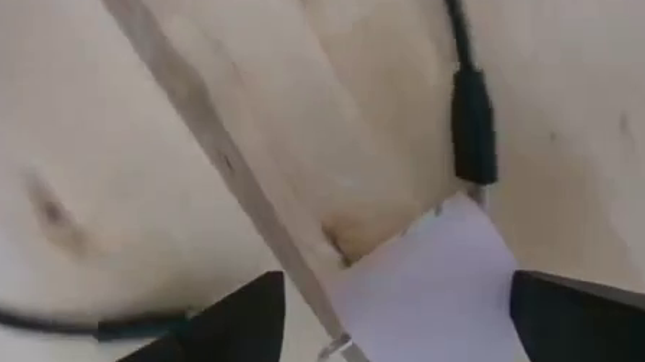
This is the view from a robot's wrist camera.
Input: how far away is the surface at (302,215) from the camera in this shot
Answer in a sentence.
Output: The surface at (302,215) is at a depth of 13.6 cm.
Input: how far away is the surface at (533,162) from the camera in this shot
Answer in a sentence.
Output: The surface at (533,162) is at a depth of 12.6 cm.
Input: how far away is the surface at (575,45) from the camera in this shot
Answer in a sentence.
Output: The surface at (575,45) is at a depth of 12.0 cm.
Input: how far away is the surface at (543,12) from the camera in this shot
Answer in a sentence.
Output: The surface at (543,12) is at a depth of 12.0 cm.
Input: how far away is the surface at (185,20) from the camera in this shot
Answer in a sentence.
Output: The surface at (185,20) is at a depth of 13.1 cm.
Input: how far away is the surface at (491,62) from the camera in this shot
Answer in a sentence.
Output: The surface at (491,62) is at a depth of 12.3 cm.
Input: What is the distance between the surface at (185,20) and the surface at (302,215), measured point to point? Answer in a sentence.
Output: The straight-line distance between the surface at (185,20) and the surface at (302,215) is 6.2 cm.
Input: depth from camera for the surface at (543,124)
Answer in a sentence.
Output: The scene depth at the surface at (543,124) is 12.4 cm.
